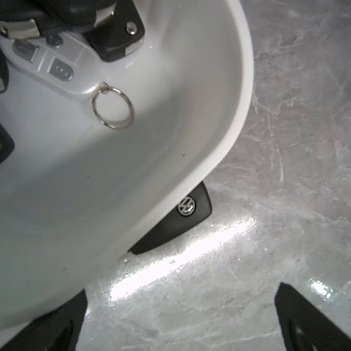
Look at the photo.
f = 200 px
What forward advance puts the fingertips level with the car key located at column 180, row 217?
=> That'd be 4.7 cm.
